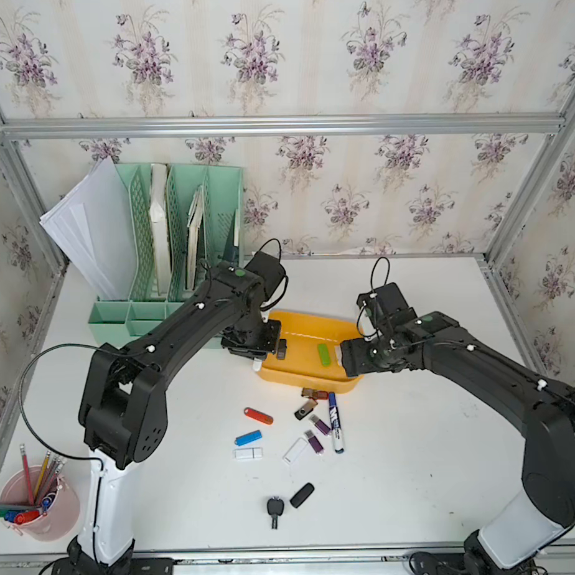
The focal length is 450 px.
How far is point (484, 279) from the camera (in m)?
1.211
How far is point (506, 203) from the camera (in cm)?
115.3
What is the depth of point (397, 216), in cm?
119.3
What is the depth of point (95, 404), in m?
0.540
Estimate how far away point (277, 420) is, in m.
0.933
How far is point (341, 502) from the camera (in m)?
0.833
